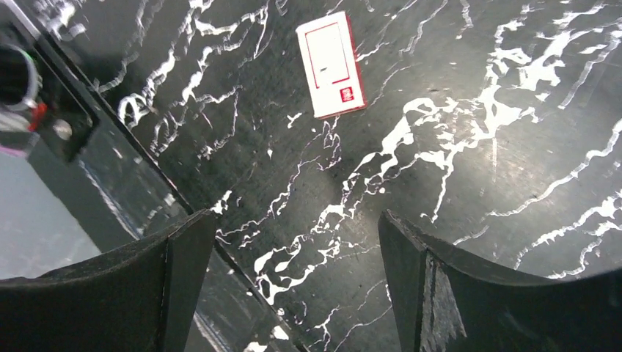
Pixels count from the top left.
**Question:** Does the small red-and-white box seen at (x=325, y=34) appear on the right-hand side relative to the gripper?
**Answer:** yes

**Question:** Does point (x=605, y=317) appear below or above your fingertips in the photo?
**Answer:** below

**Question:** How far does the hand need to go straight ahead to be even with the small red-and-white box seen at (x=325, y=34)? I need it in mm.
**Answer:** 146 millimetres

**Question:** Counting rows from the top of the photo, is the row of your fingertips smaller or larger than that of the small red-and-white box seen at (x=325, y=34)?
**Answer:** larger

